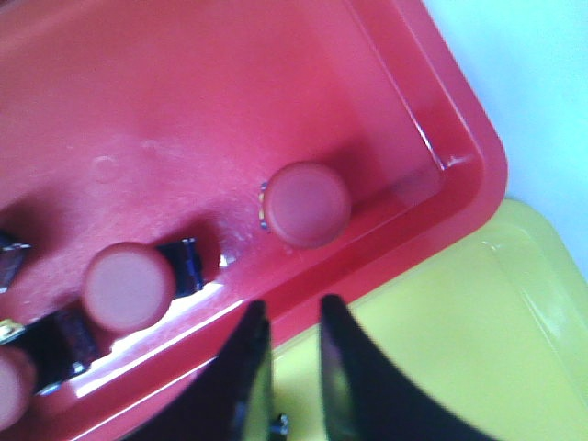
Can the hand, opened 1 inch, get around the red button located at (307, 199)? Reply YES or NO.
NO
Which object, the red button located at (307, 199) or the red plastic tray located at (150, 114), has more distance to the camera? Reply in plain English.
The red plastic tray is further.
Compute the norm of the vector from the red plastic tray located at (150, 114) to the yellow tray located at (482, 323). Reply in plain English.
My estimate is 8.9 inches.
